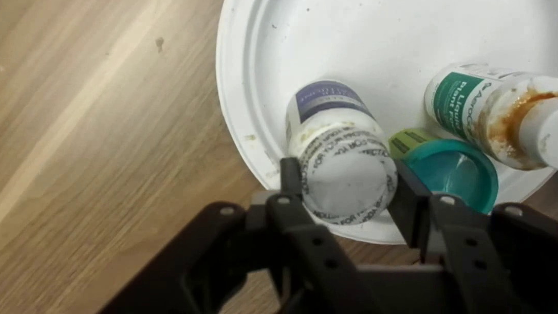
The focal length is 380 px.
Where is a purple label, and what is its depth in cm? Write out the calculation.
Pixel: (331, 100)
Endpoints: (297, 103), (360, 98)
Apparent size = √((360 - 297)² + (103 - 98)²) = 63 px
Real size ≈ 3.4 cm
Depth = focal length · real size / apparent size = 380 · 3.4 / 63 = 20.5 cm
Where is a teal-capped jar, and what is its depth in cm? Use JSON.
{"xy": [450, 169], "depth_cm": 18.9}
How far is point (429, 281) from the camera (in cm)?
9.2
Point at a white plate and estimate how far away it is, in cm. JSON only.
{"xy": [406, 10], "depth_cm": 22.0}
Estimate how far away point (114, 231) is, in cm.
26.0
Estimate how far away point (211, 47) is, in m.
0.229
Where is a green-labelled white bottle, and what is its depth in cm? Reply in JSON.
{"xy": [463, 97], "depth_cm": 18.4}
